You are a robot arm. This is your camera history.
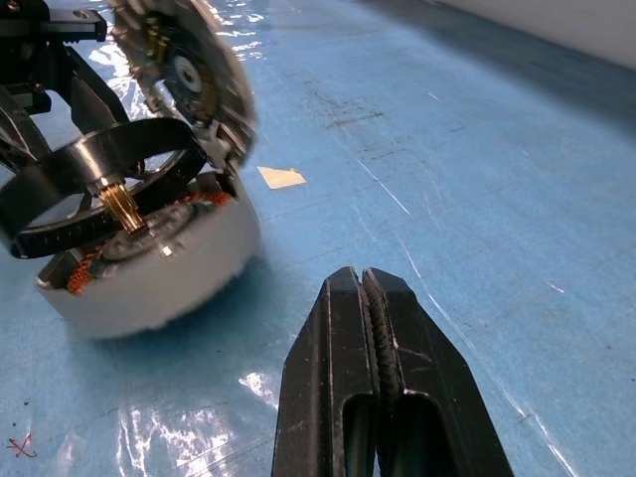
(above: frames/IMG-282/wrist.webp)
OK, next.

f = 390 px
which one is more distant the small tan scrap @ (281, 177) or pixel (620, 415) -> small tan scrap @ (281, 177)
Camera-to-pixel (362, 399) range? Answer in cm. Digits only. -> 6.1
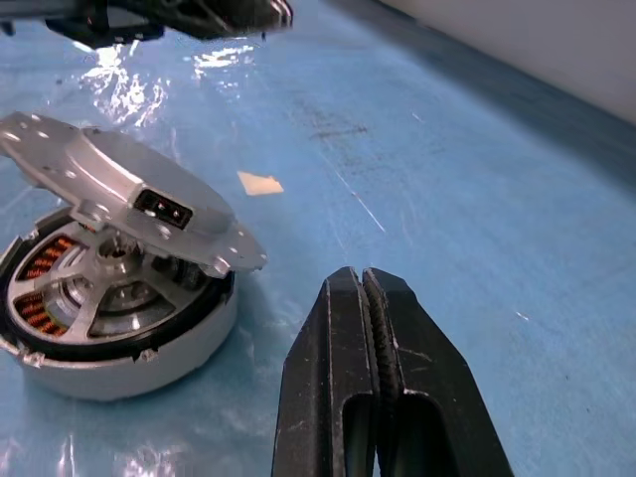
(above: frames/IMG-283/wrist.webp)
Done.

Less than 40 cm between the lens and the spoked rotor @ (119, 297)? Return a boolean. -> True
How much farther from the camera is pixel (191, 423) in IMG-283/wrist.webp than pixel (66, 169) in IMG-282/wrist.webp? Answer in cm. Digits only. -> 3.5
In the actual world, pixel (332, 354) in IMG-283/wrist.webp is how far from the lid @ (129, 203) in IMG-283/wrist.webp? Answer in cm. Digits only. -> 7.9
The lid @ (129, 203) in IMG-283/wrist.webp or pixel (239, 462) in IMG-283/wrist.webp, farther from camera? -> pixel (239, 462) in IMG-283/wrist.webp
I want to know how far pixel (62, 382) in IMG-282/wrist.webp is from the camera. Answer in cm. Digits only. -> 16.6
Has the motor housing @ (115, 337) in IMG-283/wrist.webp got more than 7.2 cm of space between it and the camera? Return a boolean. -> True
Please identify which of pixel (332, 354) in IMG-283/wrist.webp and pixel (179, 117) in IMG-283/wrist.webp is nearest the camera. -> pixel (332, 354) in IMG-283/wrist.webp
